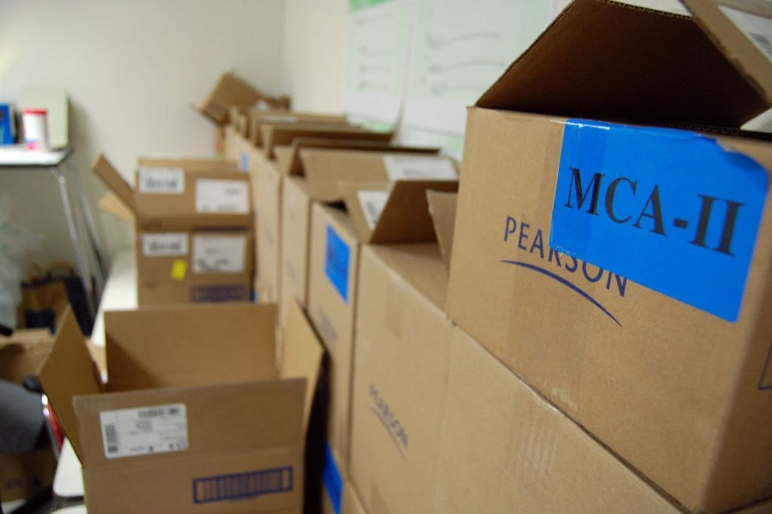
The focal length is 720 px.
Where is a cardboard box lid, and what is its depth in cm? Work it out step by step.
Pixel: (340, 145)
Endpoints: (280, 160), (438, 148)
Span in the image = √((438 - 280)² + (160 - 148)²) = 158 px
True span ≈ 30.1 cm
Depth = focal length · true span / span in the image = 720 · 30.1 / 158 = 137.2 cm
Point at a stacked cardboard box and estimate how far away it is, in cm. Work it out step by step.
Pixel: (186, 228)
Endpoints: (140, 159), (235, 301)
Span in the image = √((235 - 140)² + (301 - 159)²) = 171 px
True span ≈ 44.8 cm
Depth = focal length · true span / span in the image = 720 · 44.8 / 171 = 188.6 cm
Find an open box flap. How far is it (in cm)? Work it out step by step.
Pixel: (189, 345)
Endpoints: (106, 350), (274, 340)
Span in the image = √((274 - 106)² + (350 - 340)²) = 168 px
True span ≈ 30.8 cm
Depth = focal length · true span / span in the image = 720 · 30.8 / 168 = 132.0 cm
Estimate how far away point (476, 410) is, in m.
0.708
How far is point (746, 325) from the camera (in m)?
0.519
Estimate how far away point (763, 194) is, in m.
0.512
